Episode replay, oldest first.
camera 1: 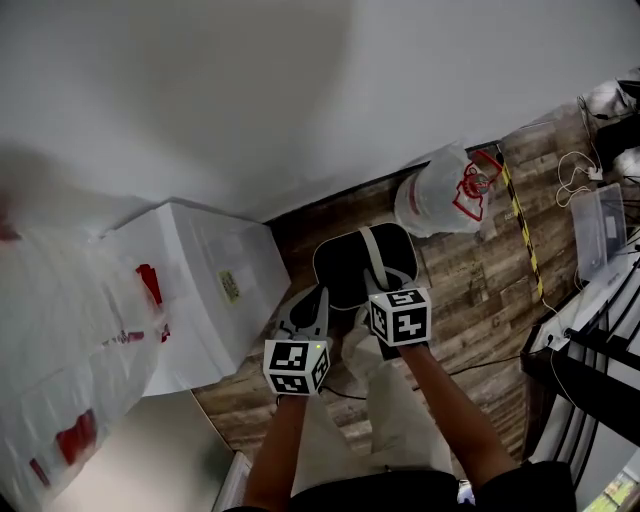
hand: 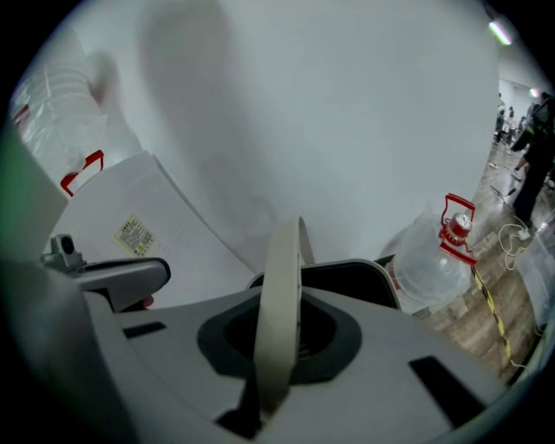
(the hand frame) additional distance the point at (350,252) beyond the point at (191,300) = 0.250 meters.
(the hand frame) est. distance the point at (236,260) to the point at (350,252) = 0.467 meters.
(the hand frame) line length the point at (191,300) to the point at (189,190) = 0.278 meters.
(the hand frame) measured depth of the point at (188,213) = 0.306 meters.
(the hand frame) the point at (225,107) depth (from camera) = 0.183 meters.
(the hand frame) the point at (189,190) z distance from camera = 0.289 meters.
